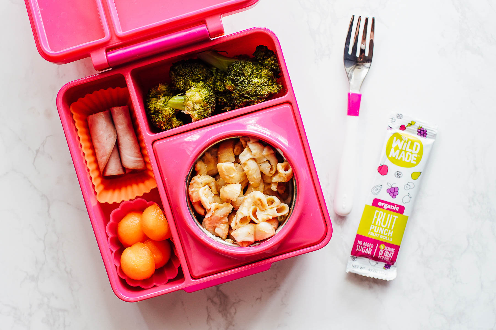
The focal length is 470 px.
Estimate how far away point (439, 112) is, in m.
0.47
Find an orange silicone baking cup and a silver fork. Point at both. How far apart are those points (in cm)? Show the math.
Orange silicone baking cup: at (120, 182), depth ≈ 45.2 cm
Silver fork: at (353, 111), depth ≈ 45.3 cm
Offset in the image plane ≈ 23.5 cm
Depth offset = 45.3 - 45.2 = 0.1 cm
Total distance = √(offset in the image plane² + depth offset²) = √(23.5² + 0.1²) = 23.5 cm
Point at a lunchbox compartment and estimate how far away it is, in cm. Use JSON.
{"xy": [177, 185], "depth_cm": 38.4}
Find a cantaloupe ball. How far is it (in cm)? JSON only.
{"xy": [138, 261], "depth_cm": 40.3}
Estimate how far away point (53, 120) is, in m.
0.47
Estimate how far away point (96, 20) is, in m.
0.39
